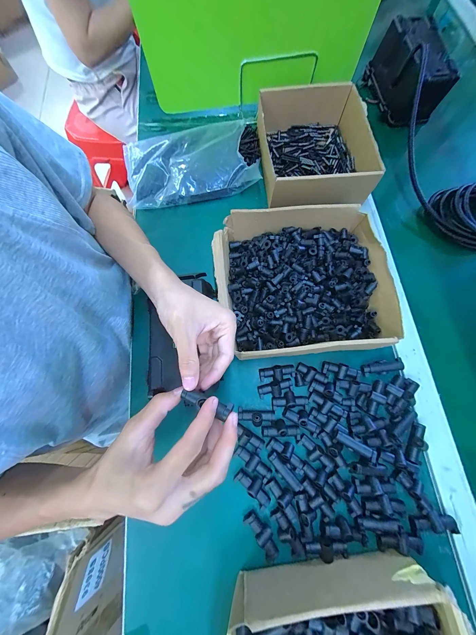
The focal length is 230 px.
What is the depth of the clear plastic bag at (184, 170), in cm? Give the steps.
Endpoints: (129, 188), (257, 162)
Physical span ≈ 24.8 cm
Apparent span = sqrt((257 - 129)^2 + (188 - 162)^2) = 131 px
Distance = focal length * physical span / apparent span = 230 * 24.8 / 131 = 43.5 cm
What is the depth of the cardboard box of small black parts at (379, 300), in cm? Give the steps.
Endpoints: (215, 283), (394, 283)
Physical span ≈ 26.5 cm
Apparent span = 394 - 215 = 179 px
Distance = focal length * physical span / apparent span = 230 * 26.5 / 179 = 34.1 cm
